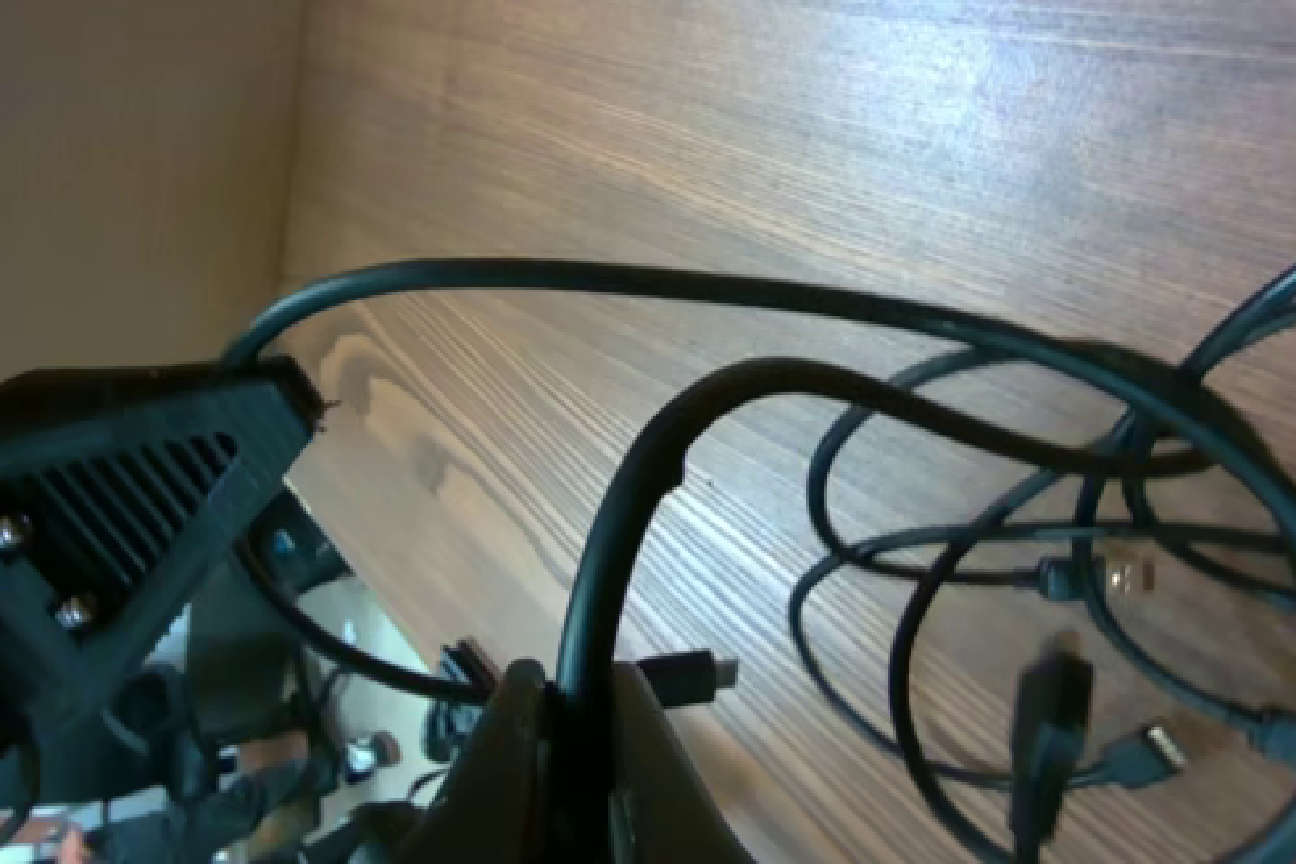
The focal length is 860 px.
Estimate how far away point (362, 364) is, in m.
0.715
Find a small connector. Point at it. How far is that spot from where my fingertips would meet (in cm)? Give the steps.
Where the fingertips would meet: pixel (576, 702), depth ≈ 9.5 cm
Small connector: pixel (1141, 759), depth ≈ 28.4 cm
Ahead = object depth - fingertip depth = 28.4 - 9.5 = 18.9 cm
Right of the fingertips ≈ 18.9 cm
Down from the fingertips ≈ 9.0 cm
Straight-line distance = √(ahead² + right² + down²) = √(18.9² + 18.9² + 9.0²) = 28.2 cm
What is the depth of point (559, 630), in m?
0.537
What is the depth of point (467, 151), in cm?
57.2
